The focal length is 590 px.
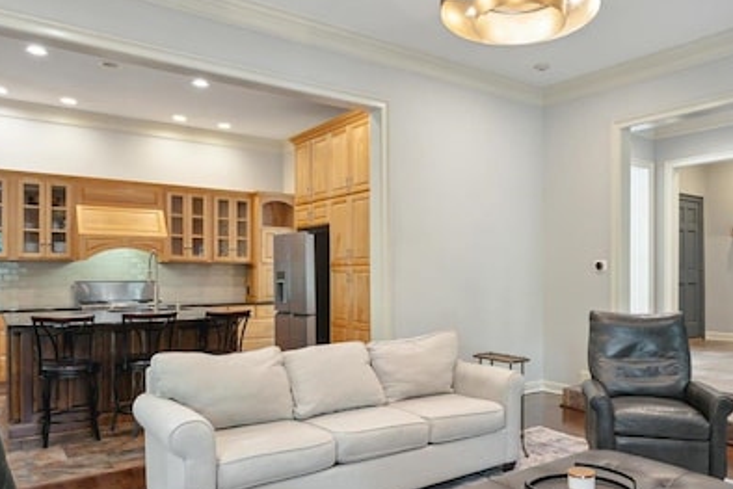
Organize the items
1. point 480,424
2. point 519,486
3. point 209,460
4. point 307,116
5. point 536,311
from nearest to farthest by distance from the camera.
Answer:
1. point 519,486
2. point 209,460
3. point 480,424
4. point 536,311
5. point 307,116

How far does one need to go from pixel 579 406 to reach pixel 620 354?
5.30 feet

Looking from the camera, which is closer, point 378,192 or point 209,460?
point 209,460

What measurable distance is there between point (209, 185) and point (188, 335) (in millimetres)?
3210

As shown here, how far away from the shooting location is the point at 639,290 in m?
7.08

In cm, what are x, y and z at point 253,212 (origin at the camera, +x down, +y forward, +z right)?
(-42, 850, -150)

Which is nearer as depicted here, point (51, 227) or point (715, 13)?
point (715, 13)

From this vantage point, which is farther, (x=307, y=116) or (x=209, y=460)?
(x=307, y=116)

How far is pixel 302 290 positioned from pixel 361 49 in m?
2.45

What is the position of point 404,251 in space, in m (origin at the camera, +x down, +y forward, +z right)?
(0.07, 4.92, 0.33)

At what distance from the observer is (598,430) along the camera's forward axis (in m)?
3.17

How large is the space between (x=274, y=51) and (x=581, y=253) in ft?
10.6

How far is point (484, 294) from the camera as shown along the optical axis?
5.40m

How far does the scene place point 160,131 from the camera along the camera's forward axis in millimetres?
8067

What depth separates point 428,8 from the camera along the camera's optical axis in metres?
4.14

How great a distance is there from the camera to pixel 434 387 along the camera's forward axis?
12.8 feet

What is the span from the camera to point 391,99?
4.93 meters

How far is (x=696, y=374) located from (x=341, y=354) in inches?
148

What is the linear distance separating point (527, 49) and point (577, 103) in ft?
3.33

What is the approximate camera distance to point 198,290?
8332 millimetres

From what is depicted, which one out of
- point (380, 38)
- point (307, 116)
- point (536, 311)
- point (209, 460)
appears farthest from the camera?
point (307, 116)

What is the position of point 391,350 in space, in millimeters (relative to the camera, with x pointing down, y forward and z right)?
(710, 3933, 179)

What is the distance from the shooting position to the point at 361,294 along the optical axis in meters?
5.19
